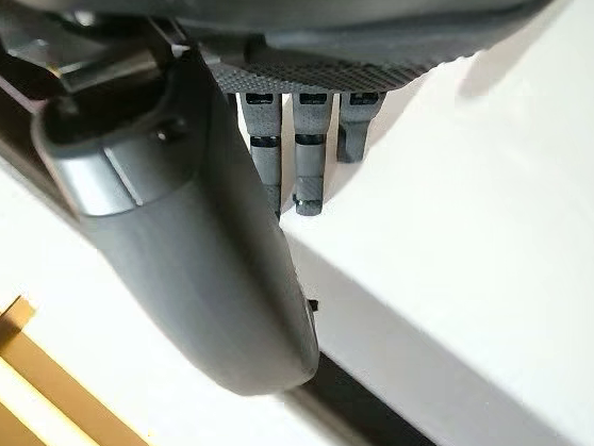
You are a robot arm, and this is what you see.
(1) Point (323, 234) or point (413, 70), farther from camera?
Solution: point (323, 234)
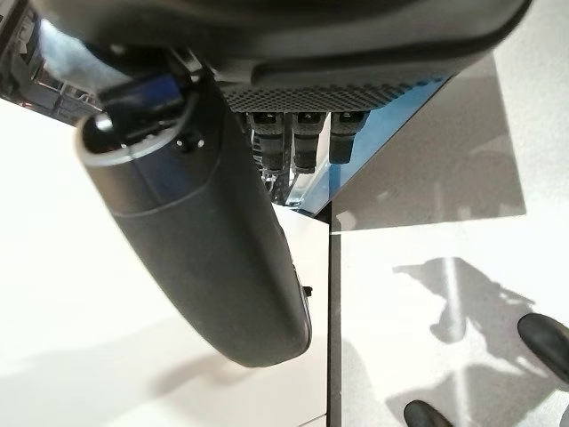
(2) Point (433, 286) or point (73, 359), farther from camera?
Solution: point (433, 286)
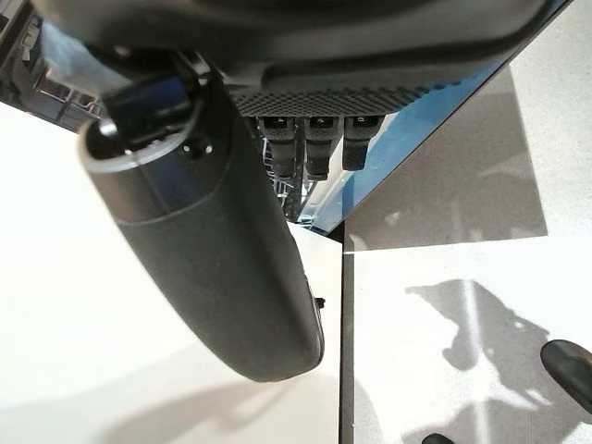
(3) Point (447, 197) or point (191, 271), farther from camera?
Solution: point (447, 197)
